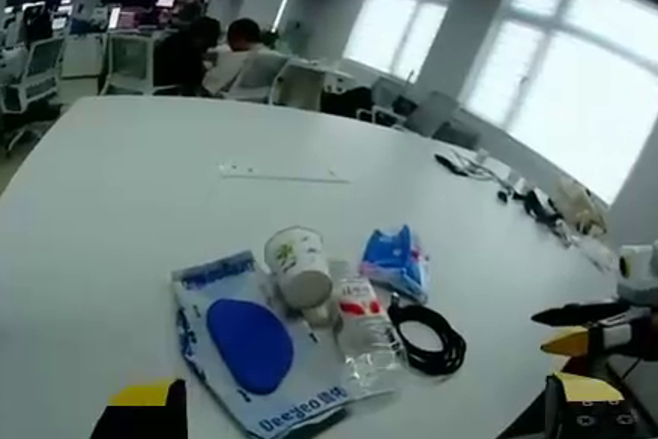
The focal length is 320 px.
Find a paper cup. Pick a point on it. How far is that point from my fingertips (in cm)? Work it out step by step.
Where the fingertips would meet: at (350, 370), depth ≈ 12.4 cm
Paper cup: at (296, 259), depth ≈ 33.1 cm
Forward = object depth - fingertip depth = 33.1 - 12.4 = 20.7 cm
Right of the fingertips ≈ -6.0 cm
Down from the fingertips ≈ -3.8 cm
Distance = √(forward² + right² + down²) = √(20.7² + (-6.0)² + (-3.8)²) = 21.9 cm
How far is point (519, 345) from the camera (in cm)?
45.3
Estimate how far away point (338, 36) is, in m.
4.192
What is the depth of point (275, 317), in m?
0.327
